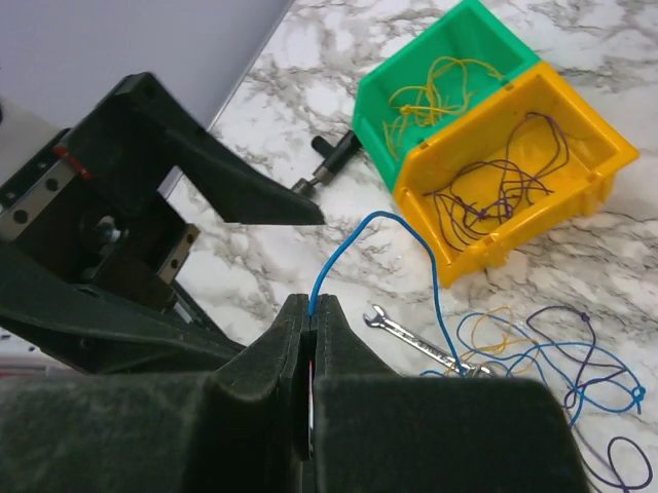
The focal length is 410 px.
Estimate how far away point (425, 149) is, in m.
0.379
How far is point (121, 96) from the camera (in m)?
0.200
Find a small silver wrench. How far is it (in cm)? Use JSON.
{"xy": [380, 320], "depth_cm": 43.4}
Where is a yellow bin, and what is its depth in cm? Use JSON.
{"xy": [478, 136], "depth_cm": 38.7}
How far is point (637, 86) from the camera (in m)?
0.378
